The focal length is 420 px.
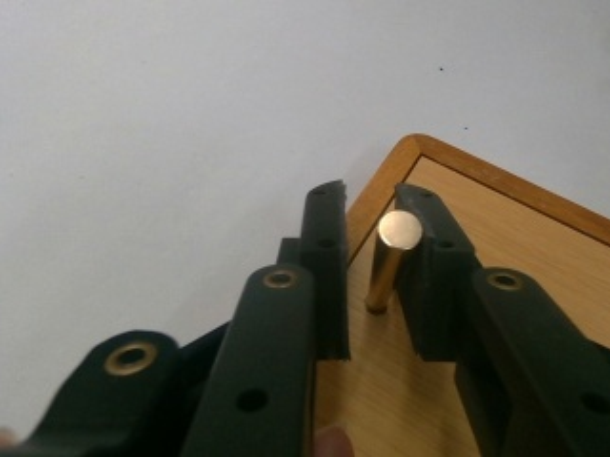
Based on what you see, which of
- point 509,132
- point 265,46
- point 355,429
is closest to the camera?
point 355,429

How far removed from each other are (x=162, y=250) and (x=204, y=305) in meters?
0.024

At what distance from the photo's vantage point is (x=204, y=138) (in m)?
0.162

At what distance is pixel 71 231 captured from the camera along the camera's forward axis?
0.141 metres

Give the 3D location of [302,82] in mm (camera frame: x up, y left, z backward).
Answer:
(62, 1, -178)

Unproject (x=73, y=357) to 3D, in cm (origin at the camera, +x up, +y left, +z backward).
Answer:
(-3.6, 6.4, -12.0)

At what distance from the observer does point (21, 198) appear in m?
0.148

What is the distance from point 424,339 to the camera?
7.7cm

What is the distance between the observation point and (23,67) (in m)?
0.182

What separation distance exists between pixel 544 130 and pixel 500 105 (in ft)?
0.069

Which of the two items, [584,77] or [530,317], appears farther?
[584,77]

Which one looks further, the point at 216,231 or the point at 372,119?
the point at 372,119

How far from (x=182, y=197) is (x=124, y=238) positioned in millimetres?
23

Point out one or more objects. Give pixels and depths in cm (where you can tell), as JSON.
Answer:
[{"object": "short brass pin", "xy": [393, 250], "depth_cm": 8.3}, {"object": "board", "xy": [546, 277]}]

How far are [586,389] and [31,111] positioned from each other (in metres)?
0.196

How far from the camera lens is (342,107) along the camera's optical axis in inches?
6.70

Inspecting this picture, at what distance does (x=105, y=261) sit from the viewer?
0.135 m

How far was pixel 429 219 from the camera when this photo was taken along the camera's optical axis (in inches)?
3.33
